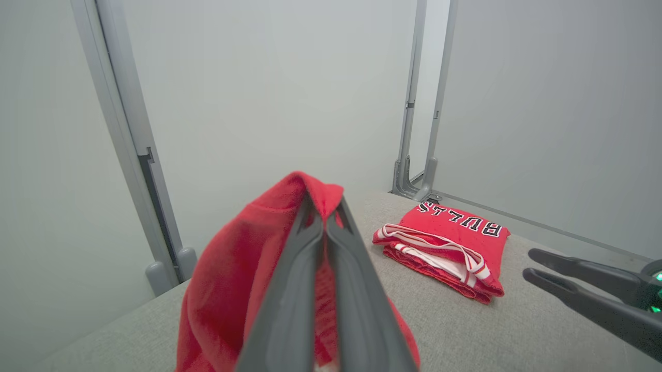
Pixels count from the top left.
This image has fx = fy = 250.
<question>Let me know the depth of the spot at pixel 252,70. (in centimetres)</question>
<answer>60.8 cm</answer>
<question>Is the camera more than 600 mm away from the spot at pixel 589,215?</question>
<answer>Yes</answer>
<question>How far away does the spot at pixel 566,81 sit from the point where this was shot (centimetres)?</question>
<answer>79.0 cm</answer>
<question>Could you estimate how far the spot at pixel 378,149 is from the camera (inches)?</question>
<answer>43.1 in</answer>
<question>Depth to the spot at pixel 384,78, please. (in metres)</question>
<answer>0.983 m</answer>
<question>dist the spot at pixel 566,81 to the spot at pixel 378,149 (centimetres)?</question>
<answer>66.8 cm</answer>
